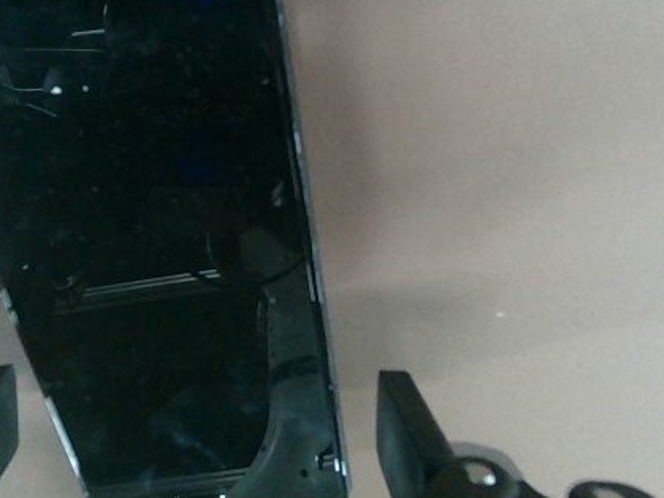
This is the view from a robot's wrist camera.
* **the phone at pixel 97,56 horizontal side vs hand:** left
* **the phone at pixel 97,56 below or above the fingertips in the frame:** above
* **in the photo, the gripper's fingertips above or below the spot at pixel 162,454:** above
